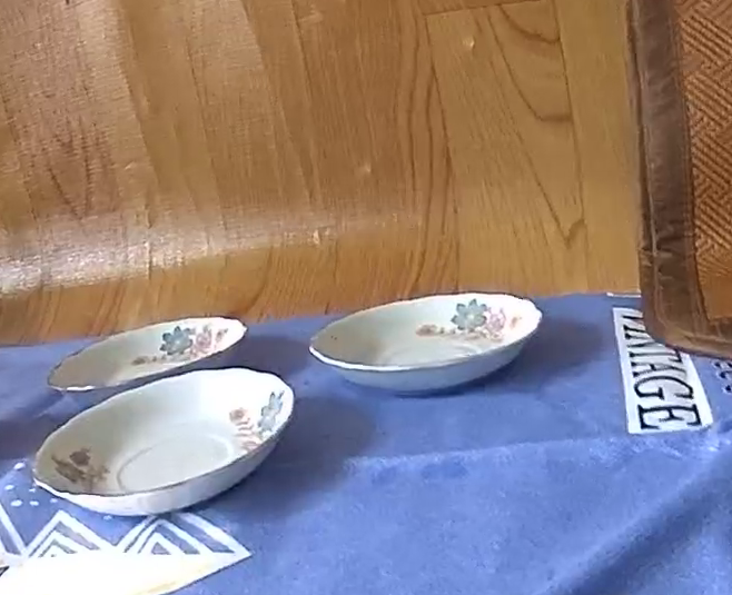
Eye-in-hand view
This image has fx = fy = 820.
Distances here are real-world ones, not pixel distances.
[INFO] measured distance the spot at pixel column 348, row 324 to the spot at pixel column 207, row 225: 0.221 m
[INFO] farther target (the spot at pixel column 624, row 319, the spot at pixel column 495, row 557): the spot at pixel column 624, row 319
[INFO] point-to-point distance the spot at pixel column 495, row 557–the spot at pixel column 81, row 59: 0.523 m
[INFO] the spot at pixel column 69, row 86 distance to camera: 0.623 m
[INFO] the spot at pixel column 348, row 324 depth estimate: 0.455 m
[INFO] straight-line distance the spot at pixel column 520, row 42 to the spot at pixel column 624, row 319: 0.206 m
